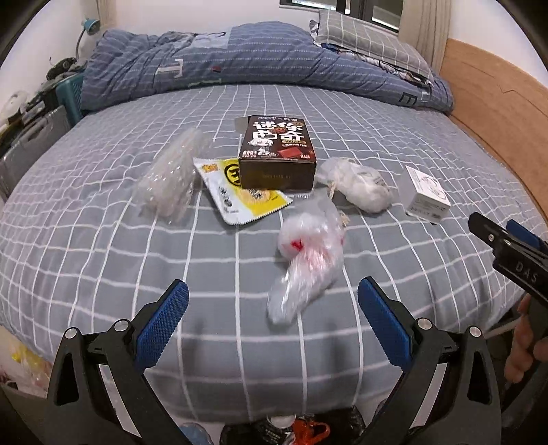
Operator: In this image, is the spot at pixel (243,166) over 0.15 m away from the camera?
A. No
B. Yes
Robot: B. Yes
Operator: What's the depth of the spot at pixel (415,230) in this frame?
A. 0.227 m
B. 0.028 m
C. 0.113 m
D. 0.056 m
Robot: A. 0.227 m
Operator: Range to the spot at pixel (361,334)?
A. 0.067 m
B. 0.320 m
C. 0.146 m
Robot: C. 0.146 m
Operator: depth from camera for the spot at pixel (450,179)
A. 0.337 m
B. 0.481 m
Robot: A. 0.337 m
